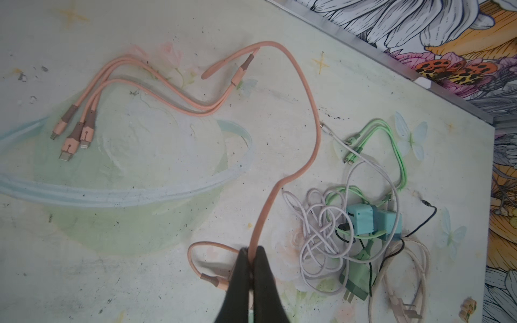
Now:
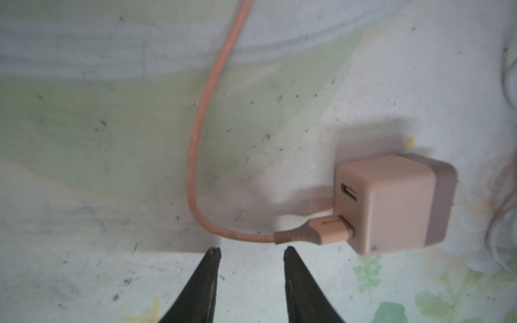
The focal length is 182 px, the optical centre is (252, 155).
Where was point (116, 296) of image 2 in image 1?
[101, 310]
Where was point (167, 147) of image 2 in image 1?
[142, 231]
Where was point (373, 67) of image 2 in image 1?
[229, 197]
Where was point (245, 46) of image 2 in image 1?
[178, 193]
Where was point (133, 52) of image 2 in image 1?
[135, 197]
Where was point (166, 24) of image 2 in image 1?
[149, 188]
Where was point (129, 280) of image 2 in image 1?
[110, 300]
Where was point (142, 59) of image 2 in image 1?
[138, 199]
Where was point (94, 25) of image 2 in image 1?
[123, 189]
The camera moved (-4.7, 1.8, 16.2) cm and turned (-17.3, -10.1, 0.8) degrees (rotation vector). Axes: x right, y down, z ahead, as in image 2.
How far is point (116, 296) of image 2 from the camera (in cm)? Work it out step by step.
Match in image 1: (101, 310)
Lens distortion: small, but non-square pixels can throw off triangulation
Estimated depth ~ 9.9 cm
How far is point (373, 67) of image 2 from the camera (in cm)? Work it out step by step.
Match in image 1: (229, 197)
Lens distortion: small, but non-square pixels can throw off triangulation
Estimated depth ~ 9.1 cm
